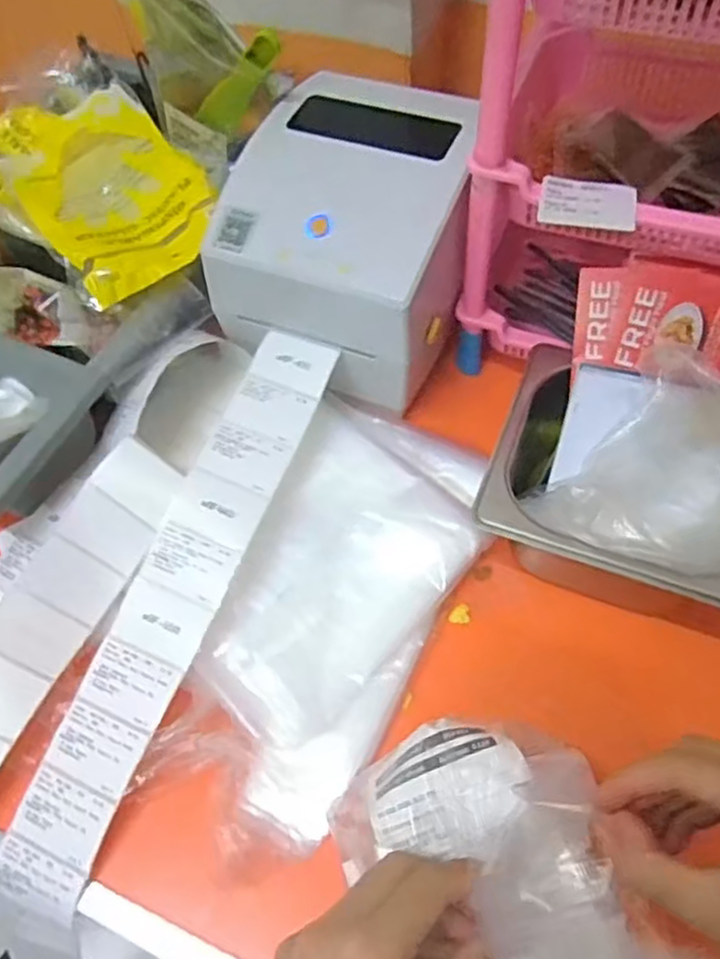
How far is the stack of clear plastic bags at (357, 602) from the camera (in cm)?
49.8
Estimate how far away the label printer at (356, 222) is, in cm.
56.3
